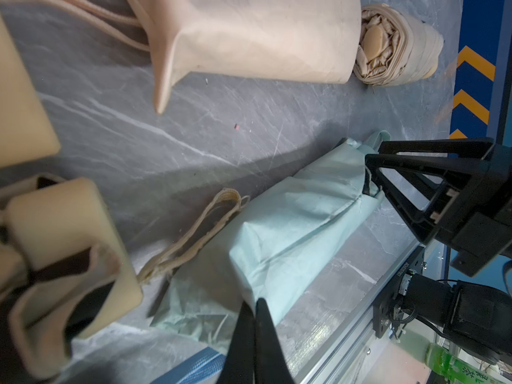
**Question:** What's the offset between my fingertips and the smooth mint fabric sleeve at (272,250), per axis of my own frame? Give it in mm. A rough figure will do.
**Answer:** About 9 millimetres right, 8 millimetres up and 27 millimetres forward.

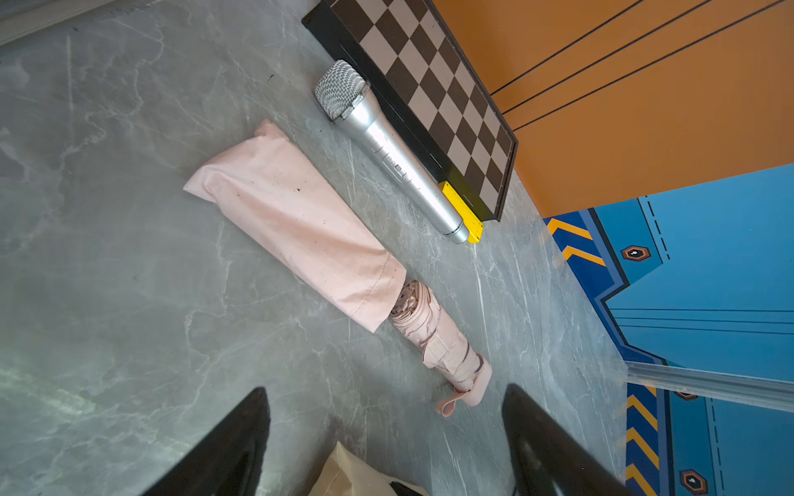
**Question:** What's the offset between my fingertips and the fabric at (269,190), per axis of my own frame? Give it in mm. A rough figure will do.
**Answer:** About 91 millimetres left, 26 millimetres up and 144 millimetres forward.

